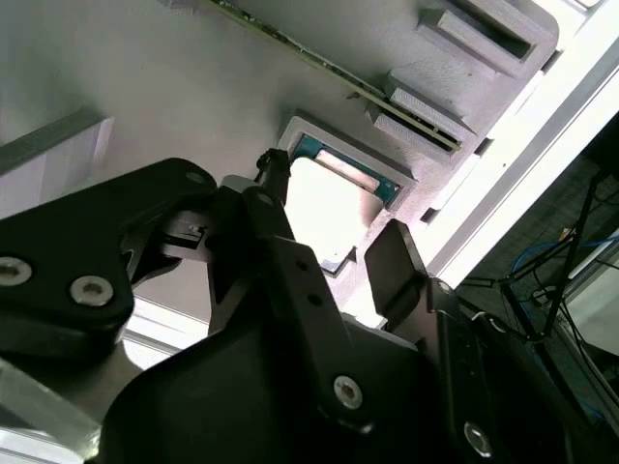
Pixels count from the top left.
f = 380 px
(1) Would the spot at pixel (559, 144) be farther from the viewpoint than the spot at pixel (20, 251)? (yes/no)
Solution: yes
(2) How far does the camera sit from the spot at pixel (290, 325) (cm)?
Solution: approximately 7.4cm
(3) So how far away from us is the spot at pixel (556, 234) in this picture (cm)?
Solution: approximately 113.9cm
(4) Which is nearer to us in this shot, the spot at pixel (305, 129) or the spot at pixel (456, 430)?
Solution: the spot at pixel (456, 430)
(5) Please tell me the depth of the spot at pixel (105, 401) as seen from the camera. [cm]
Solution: approximately 6.0cm
